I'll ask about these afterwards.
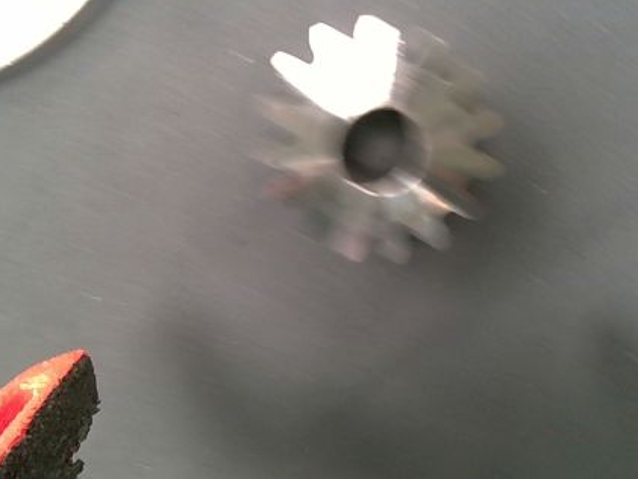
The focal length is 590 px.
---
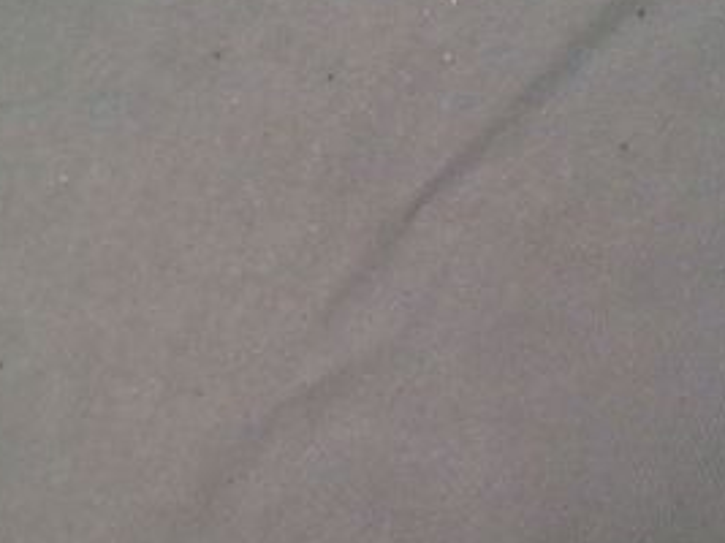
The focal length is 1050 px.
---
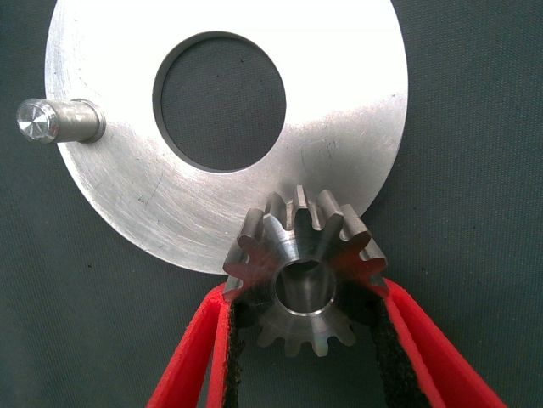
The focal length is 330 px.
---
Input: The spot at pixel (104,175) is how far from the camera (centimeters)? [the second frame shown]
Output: 19.2
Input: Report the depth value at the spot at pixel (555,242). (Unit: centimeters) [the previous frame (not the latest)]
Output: 17.9
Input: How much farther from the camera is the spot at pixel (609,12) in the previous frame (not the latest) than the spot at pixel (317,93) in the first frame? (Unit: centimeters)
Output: 6.9
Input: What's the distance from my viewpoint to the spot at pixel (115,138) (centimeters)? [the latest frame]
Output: 12.2
